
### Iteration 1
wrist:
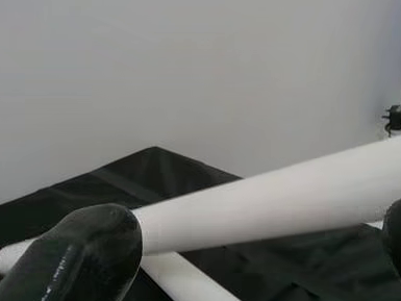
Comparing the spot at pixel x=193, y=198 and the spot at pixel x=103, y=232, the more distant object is the spot at pixel x=193, y=198.
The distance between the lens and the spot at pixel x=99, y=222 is 84 millimeters.

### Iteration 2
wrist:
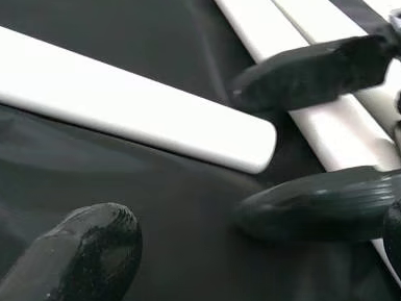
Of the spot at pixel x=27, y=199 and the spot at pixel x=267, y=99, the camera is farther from the spot at pixel x=267, y=99.

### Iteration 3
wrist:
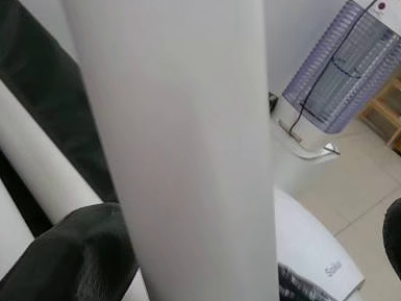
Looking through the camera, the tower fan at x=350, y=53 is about 945 millimeters away.
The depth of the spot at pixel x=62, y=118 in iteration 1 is 484 millimeters.

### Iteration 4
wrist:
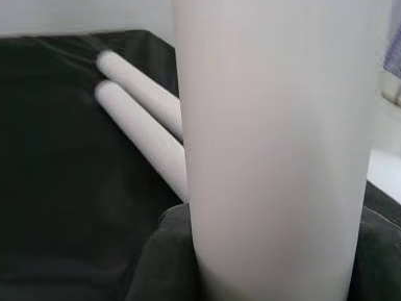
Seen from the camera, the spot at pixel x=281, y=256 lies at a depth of 59 millimeters.
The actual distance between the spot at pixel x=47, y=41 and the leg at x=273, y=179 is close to 481 millimeters.
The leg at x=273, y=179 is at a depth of 58 millimeters.

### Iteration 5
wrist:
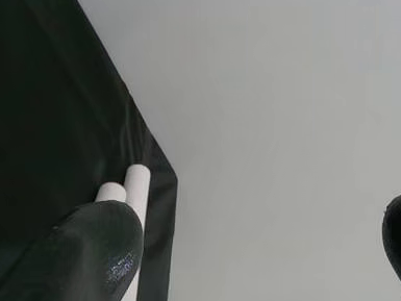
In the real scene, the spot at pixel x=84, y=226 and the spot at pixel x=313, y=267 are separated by 704 millimeters, point to point.
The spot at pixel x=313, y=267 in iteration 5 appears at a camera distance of 720 millimeters.
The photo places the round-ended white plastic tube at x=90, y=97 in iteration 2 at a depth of 158 millimeters.
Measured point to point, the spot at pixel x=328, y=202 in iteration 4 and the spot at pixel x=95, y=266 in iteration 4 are 227 millimeters apart.
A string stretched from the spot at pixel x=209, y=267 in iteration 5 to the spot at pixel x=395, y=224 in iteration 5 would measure 668 millimeters.
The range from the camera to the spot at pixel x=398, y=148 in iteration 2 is 170 millimeters.
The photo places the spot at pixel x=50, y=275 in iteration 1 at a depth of 65 millimeters.
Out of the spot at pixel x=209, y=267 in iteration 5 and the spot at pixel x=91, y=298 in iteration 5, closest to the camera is the spot at pixel x=91, y=298 in iteration 5.
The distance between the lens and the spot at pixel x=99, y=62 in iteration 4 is 453 millimeters.
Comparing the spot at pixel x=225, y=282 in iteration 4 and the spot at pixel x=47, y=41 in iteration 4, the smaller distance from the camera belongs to the spot at pixel x=225, y=282 in iteration 4.
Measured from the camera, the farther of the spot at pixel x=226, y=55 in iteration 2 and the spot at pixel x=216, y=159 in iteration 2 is the spot at pixel x=226, y=55 in iteration 2.
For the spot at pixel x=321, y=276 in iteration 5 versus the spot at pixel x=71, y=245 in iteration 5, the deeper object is the spot at pixel x=321, y=276 in iteration 5.
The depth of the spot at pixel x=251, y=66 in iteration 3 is 62 millimeters.
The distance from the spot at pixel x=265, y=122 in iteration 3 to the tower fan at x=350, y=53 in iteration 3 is 961 millimeters.
